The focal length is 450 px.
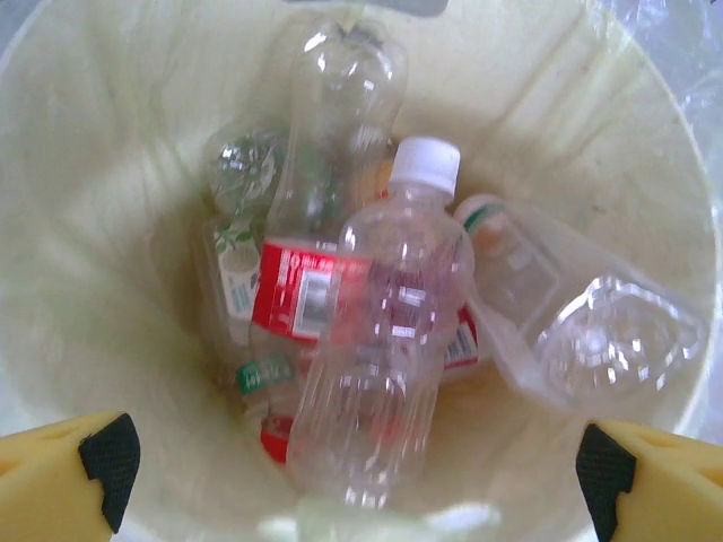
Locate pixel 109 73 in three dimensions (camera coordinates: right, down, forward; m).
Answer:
(-0.098, -0.080, 0.176)

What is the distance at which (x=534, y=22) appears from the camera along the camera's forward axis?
20.7cm

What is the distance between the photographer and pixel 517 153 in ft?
0.842

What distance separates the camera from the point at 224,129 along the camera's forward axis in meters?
0.276

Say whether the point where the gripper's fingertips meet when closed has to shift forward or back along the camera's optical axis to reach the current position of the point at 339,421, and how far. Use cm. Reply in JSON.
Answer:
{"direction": "forward", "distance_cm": 8.9}

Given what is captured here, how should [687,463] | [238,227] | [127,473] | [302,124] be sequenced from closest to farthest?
[687,463] < [127,473] < [302,124] < [238,227]

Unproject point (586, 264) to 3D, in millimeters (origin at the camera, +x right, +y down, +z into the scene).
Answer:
(81, -3, 153)

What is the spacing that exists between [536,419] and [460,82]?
187 mm

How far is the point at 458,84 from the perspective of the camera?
10.13 inches

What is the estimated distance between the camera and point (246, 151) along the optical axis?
28.0 centimetres

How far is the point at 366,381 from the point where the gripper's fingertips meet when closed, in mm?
89

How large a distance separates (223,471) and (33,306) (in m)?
0.105

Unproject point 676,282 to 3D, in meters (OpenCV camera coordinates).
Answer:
(0.129, 0.003, 0.176)

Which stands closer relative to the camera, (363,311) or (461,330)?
(363,311)

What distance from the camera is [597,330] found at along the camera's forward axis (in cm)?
15.3

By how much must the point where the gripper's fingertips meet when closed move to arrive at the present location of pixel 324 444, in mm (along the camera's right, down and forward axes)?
(-13, 36, 89)

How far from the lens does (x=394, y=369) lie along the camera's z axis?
183 mm

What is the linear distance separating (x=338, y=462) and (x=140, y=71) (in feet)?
0.615

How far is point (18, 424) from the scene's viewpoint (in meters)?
0.111

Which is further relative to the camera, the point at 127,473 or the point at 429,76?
the point at 429,76

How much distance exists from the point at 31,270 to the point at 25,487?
0.327ft

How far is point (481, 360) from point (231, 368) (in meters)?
0.170

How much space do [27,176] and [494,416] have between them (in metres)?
0.229

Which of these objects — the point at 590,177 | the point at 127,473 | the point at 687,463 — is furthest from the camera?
the point at 590,177

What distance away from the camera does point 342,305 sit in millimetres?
210

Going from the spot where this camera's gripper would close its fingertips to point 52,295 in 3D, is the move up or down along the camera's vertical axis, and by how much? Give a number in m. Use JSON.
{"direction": "up", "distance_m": 0.027}

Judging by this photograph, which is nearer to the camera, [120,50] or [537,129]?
[120,50]
